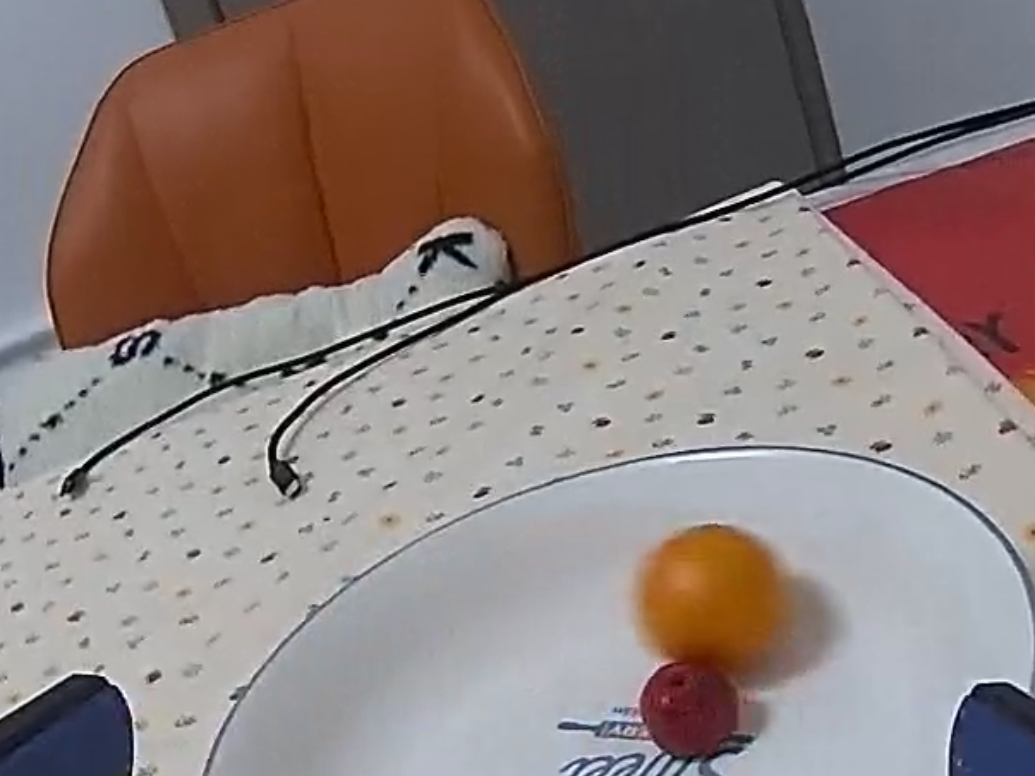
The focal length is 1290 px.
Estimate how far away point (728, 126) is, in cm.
190.4
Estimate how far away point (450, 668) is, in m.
0.359
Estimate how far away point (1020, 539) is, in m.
0.344
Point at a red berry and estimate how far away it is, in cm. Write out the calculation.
Location: (687, 701)
Edges: (640, 700), (742, 724)
Size in pixels = sqrt((742 - 640)**2 + (724 - 700)**2) = 105 px
Physical size ~ 2.6 cm
Distance from the camera = focal length * physical size / size in pixels = 1290 * 2.6 / 105 = 31.9 cm
